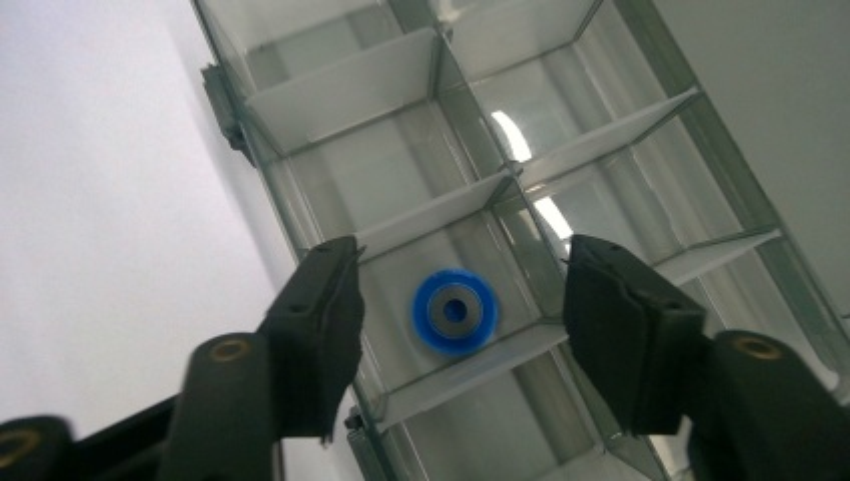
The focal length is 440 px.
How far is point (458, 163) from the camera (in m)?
0.166
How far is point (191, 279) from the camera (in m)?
0.155
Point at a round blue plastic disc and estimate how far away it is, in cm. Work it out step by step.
Location: (456, 309)
Opposite edges: (455, 269), (455, 353)
Size in pixels = 353 - 269 = 84 px
True size ≈ 2.9 cm
Depth = focal length * true size / size in pixels = 440 * 2.9 / 84 = 15.2 cm
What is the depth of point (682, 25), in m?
0.179
